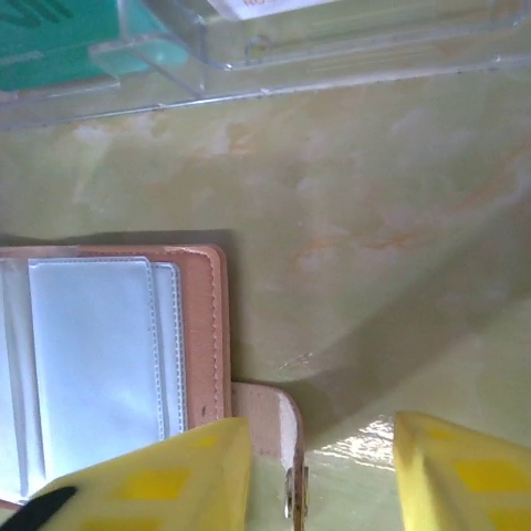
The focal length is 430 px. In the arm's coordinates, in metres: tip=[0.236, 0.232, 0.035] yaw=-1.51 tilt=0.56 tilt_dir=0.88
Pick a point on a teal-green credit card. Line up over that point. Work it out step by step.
Teal-green credit card: pixel (18, 44)
Spot straight below the gripper: (358, 396)
Error right in the image ≈ -0.096 m
Error up in the image ≈ 0.103 m
Image right, in the arm's axes = (cos(yaw), sin(yaw)) = (cos(-1.51), sin(-1.51)) = (0.061, -0.998)
Image up, in the arm's axes = (-sin(yaw), cos(yaw)) = (0.998, 0.061)
Move = error right × image right + error up × image up = -0.096 × (0.061, -0.998) + 0.103 × (0.998, 0.061) = (0.097, 0.102) m
Goal = tip + move = (0.236, 0.232) + (0.097, 0.102) = (0.333, 0.334) m
Distance to move = √(0.097² + 0.102²) = 0.141 m
Lined up to begin with (within 0.02 m)? 0.141 ≥ 0.02, so no
